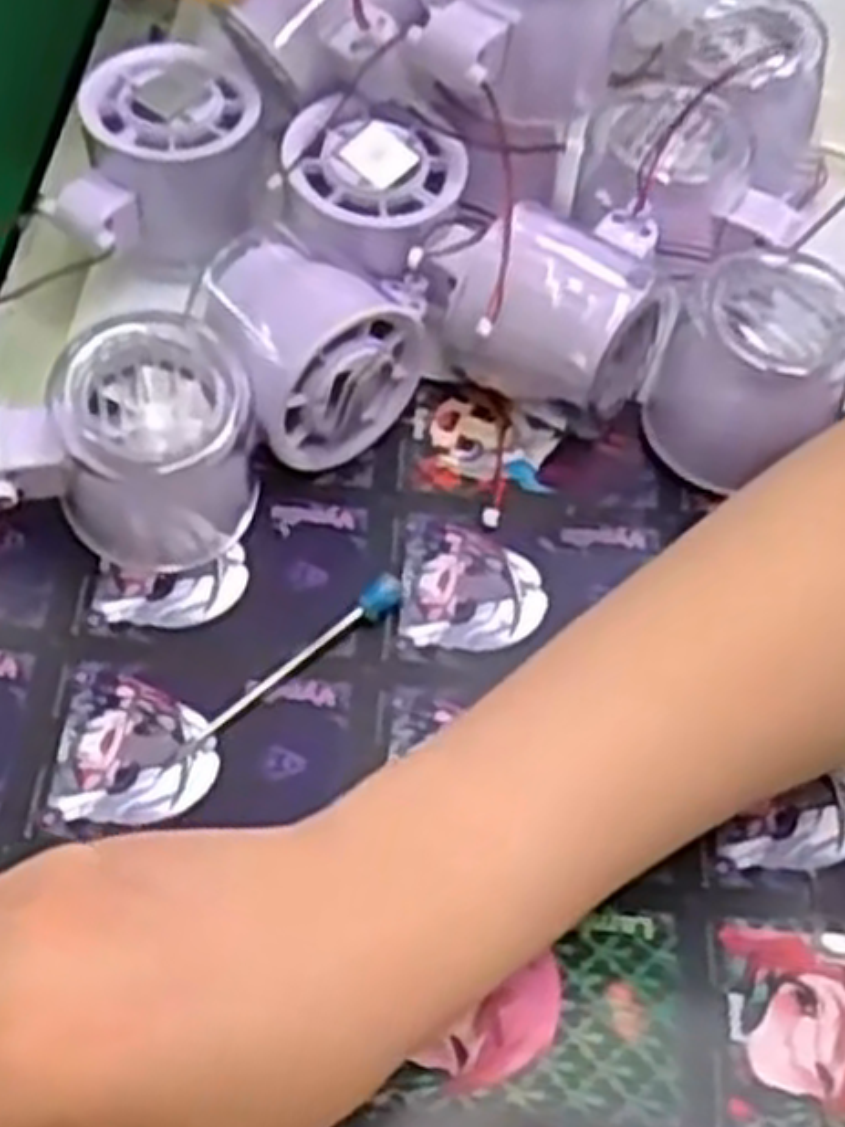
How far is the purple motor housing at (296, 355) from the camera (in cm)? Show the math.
Opposite edges: (240, 240), (351, 461)
True size ≈ 7.9 cm
Size in pixels = √((351 - 240)² + (461 - 240)²) = 247 px
Focal length ≈ 1430 px
Depth = focal length × true size / size in pixels = 1430 × 7.9 / 247 = 45.7 cm
